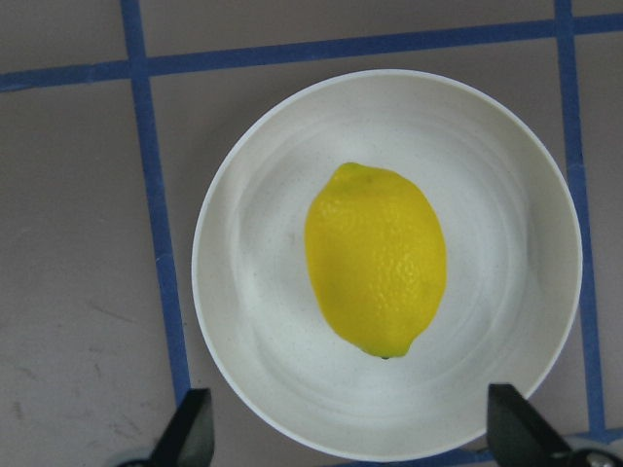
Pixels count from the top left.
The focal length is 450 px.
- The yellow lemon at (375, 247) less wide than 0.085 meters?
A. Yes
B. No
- A
